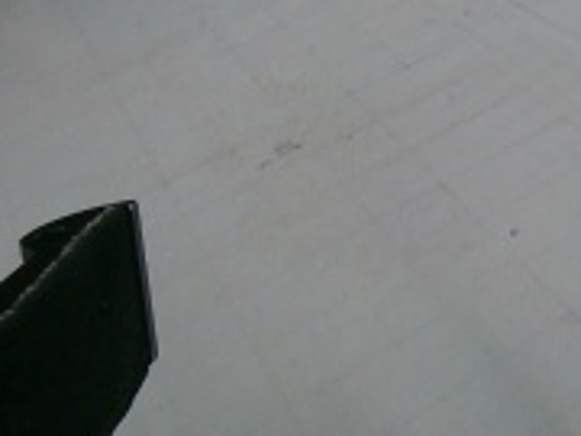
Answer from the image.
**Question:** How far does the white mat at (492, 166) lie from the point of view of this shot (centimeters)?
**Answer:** 21.0 cm

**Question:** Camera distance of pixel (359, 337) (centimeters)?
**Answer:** 18.0 cm

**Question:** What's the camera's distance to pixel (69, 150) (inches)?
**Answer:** 10.4 in

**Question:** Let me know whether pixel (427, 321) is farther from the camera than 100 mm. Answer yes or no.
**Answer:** yes

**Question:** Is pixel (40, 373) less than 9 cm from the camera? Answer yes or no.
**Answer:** yes

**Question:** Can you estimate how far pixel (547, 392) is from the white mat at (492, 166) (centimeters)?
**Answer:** 7.8 cm

